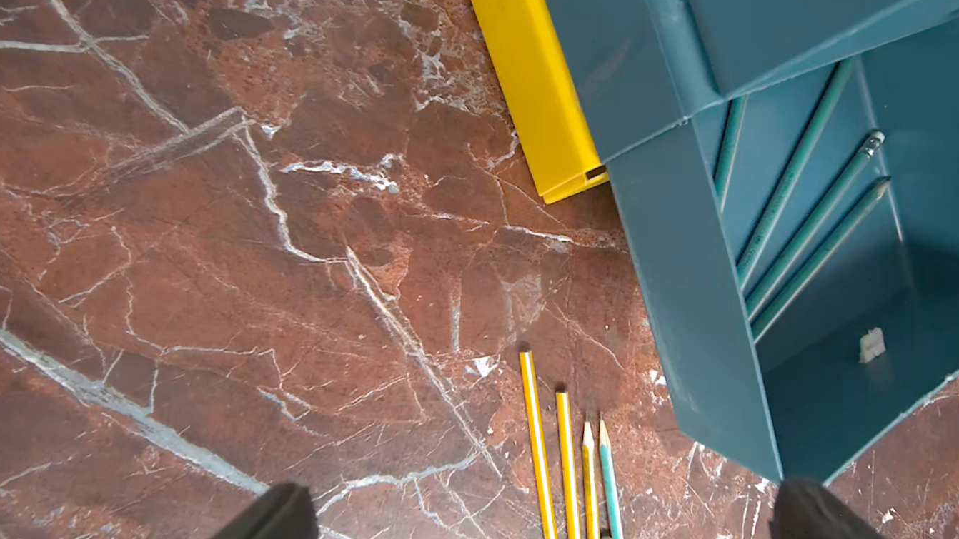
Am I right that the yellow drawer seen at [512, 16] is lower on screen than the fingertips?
no
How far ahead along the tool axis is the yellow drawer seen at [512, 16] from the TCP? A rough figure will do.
19 centimeters
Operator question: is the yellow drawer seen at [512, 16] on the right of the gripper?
no
